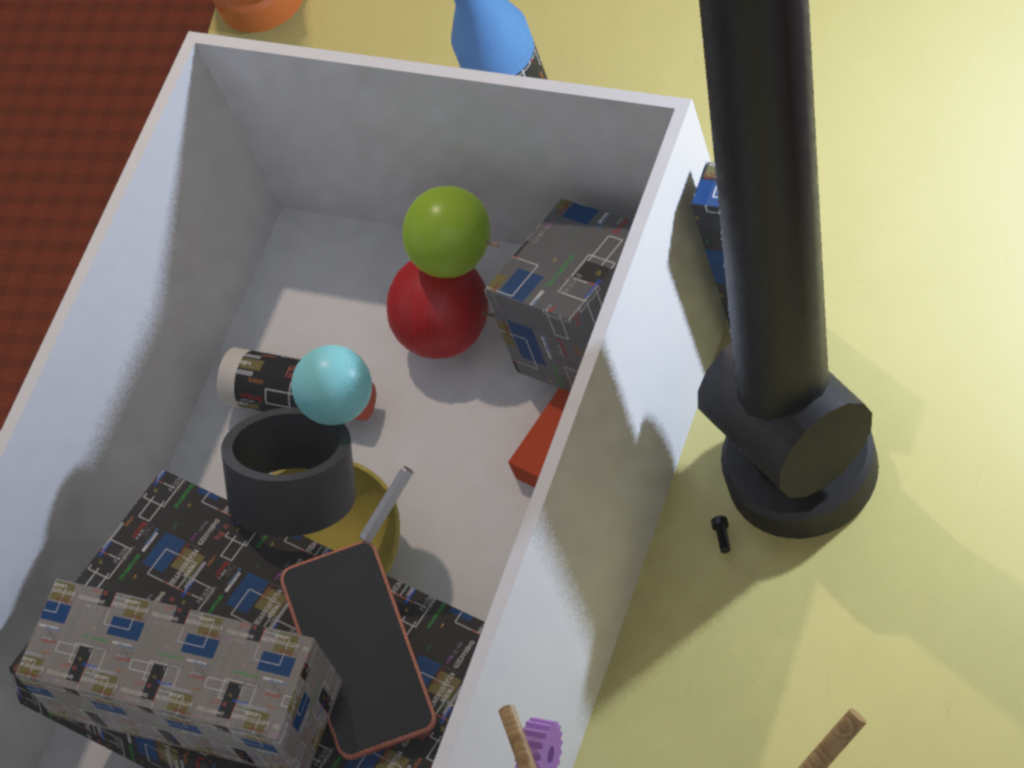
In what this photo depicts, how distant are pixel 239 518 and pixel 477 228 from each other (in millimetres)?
280

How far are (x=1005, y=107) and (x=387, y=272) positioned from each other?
0.497 metres

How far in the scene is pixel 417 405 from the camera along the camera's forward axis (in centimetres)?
214.6

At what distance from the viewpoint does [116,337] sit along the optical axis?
206.2cm

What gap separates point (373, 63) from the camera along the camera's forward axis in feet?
6.714

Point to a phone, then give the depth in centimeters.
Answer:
(360, 648), 190.4 centimeters

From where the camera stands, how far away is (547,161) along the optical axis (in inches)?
81.84

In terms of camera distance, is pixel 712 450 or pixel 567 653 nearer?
pixel 567 653

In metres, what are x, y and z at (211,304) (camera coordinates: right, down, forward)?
(-0.234, -0.062, 2.191)

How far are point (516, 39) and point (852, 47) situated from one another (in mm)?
286

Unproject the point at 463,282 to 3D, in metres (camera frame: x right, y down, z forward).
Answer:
(-0.036, -0.076, 2.110)

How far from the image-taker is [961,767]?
6.212 feet

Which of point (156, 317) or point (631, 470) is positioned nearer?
point (631, 470)

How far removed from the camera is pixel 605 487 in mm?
1927

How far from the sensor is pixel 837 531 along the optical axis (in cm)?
200.8

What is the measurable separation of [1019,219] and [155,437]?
2.208 feet

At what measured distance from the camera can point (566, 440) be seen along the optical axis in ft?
6.036

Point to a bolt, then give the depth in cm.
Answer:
(721, 532), 201.9 cm
